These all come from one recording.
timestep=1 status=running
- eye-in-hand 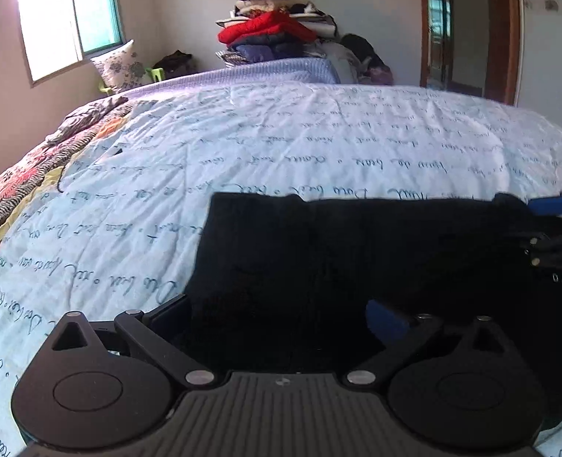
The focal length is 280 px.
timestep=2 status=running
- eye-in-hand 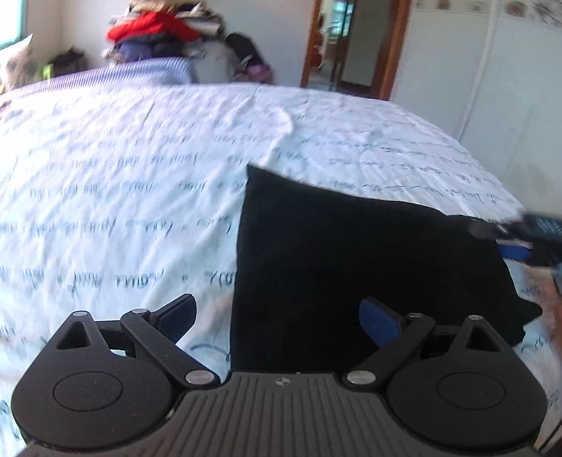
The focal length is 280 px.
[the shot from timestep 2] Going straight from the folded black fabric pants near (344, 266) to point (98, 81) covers 1.327 metres.
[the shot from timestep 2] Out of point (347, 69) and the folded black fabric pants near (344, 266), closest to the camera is the folded black fabric pants near (344, 266).
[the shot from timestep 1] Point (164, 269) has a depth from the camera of 0.211 metres.
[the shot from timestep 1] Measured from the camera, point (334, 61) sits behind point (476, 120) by 1.319 metres.
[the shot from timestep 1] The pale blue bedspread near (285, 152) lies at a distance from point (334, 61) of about 1.847 metres.
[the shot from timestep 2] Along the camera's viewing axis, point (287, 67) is 2.285 metres out.
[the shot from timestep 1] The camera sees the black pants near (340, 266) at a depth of 0.182 metres.
